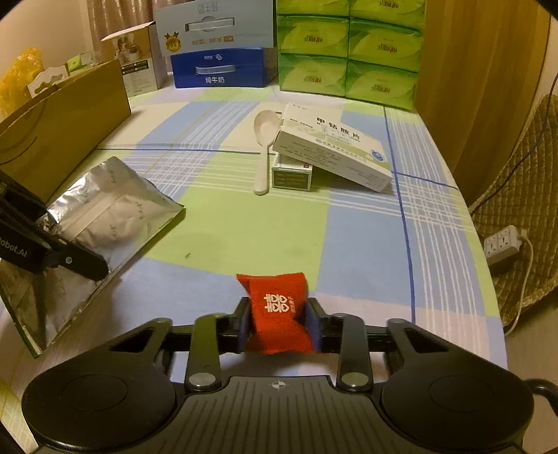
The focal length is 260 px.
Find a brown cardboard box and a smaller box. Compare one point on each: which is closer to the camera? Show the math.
Brown cardboard box: at (93, 104), depth ≈ 31.2 cm
Smaller box: at (289, 172), depth ≈ 24.3 cm
Compare the depths: 24.3 < 31.2
Closer: smaller box
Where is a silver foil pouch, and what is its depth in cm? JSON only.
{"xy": [111, 212], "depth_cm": 17.7}
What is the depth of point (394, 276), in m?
0.19
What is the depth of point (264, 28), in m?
0.37
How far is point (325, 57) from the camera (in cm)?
38.4
